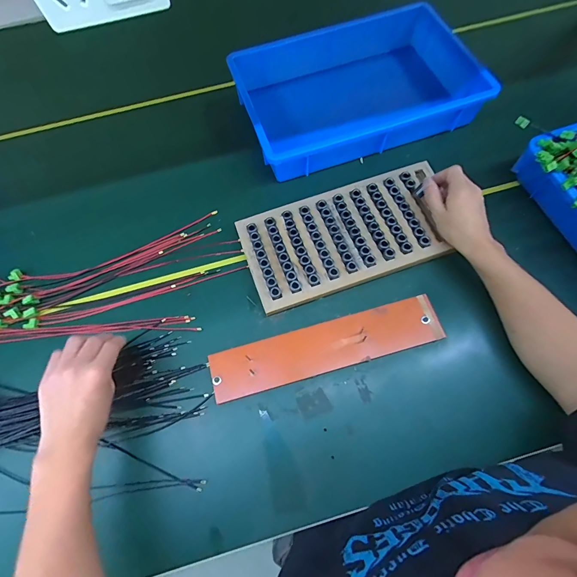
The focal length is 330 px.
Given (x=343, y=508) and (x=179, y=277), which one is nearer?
(x=343, y=508)

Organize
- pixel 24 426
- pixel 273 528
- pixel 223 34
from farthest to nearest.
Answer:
pixel 223 34 > pixel 24 426 > pixel 273 528

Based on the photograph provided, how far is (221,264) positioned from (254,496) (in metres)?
0.339

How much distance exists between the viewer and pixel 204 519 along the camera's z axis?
1.360 ft

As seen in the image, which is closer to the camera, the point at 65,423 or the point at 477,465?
the point at 65,423

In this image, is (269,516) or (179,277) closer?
(269,516)

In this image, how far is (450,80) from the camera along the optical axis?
2.062ft

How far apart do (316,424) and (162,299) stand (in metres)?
0.307

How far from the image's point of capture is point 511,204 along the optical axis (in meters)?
0.554

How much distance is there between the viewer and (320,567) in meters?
0.329

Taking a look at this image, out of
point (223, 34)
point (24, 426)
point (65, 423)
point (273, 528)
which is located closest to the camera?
point (65, 423)

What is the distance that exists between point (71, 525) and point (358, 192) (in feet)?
1.861

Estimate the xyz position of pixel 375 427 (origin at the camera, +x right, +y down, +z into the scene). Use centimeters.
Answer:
(11.9, 19.1, 45.0)

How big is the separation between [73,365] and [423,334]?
467mm

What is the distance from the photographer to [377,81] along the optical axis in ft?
2.311

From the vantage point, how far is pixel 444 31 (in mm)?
587

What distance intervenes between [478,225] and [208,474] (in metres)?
0.509

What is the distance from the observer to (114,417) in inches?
18.14

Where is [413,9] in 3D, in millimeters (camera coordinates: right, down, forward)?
(231, -517, 606)

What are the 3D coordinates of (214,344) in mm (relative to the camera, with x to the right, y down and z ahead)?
(-115, 86, 505)

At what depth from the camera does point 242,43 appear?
1.111m

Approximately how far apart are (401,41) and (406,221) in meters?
0.406

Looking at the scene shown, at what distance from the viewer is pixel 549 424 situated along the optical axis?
0.416 metres
